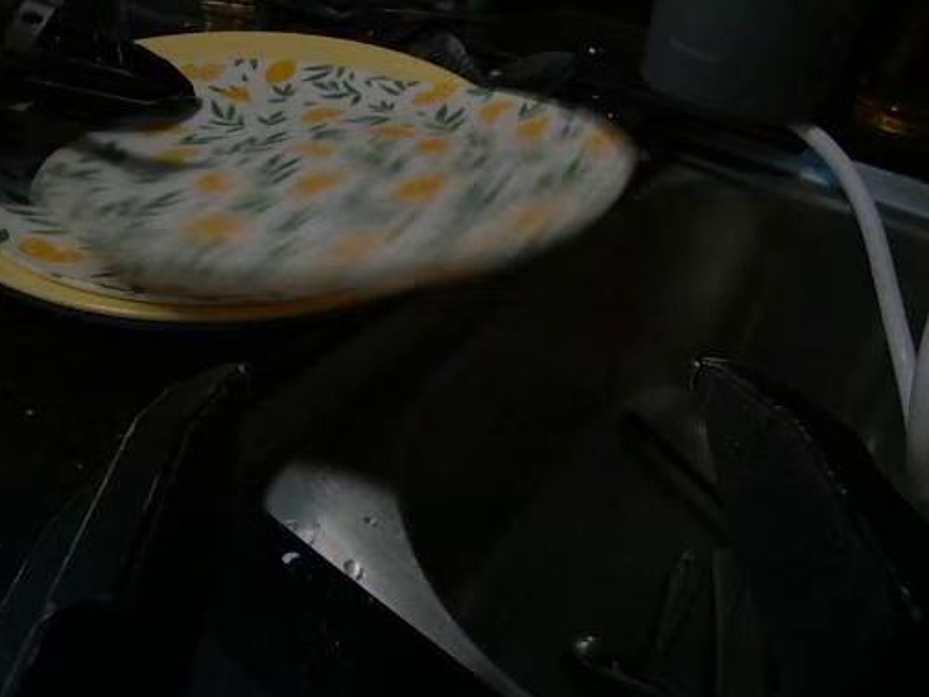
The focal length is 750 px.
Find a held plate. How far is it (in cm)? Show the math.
Location: (323, 185)
Edges: (43, 166), (635, 166)
Span in pixels = 635 - 43 = 592 px
Real span ≈ 20.1 cm
Depth = focal length * real span / span in pixels = 750 * 20.1 / 592 = 25.5 cm
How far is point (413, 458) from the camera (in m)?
0.21
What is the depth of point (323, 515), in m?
0.17
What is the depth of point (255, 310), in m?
0.20
